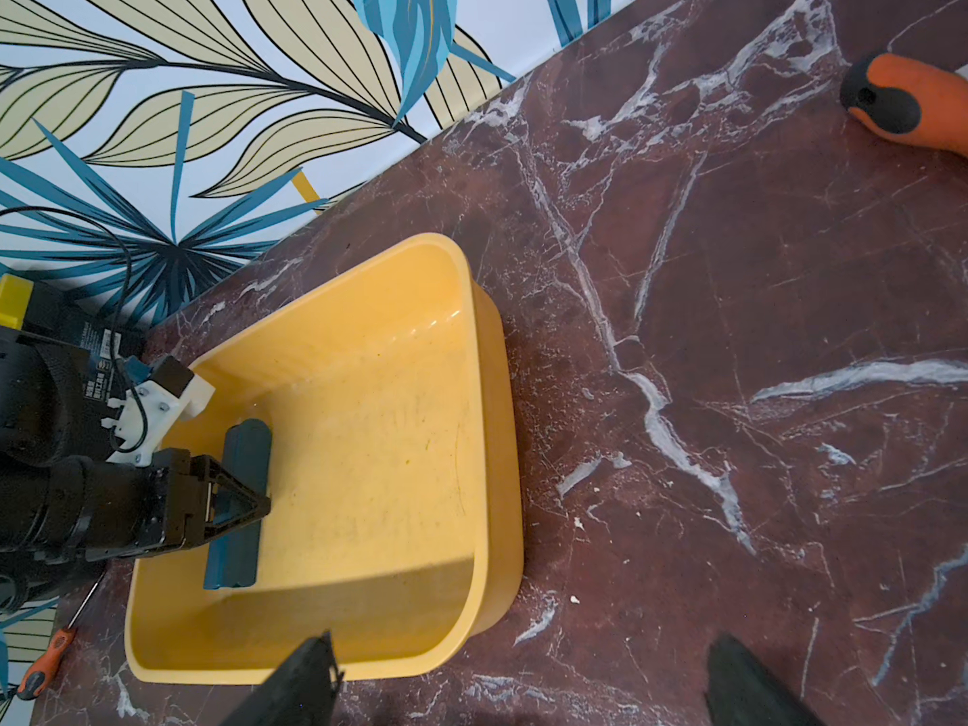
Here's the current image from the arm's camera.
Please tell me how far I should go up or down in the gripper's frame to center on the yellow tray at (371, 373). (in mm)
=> down: 73
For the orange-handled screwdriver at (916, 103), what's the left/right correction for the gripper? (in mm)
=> right: 191
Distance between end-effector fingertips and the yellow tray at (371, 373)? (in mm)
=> 340
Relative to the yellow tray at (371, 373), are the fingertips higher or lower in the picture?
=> lower
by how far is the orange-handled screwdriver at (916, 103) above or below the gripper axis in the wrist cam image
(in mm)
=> up: 109
